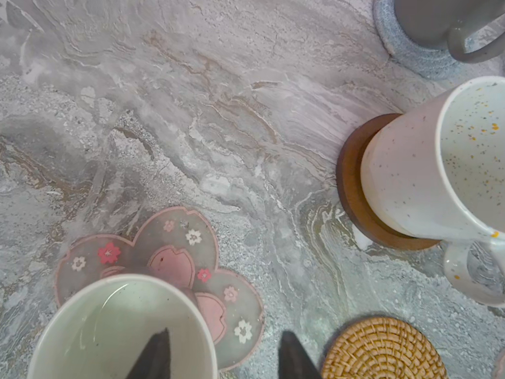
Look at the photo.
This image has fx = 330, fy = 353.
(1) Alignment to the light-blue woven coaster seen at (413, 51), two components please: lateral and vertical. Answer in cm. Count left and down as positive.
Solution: (-18.2, -3.5)
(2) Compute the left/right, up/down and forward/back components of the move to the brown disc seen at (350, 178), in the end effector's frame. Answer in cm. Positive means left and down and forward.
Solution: (-10.6, 4.5, 17.3)
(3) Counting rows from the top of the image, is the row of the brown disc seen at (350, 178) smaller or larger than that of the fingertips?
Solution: smaller
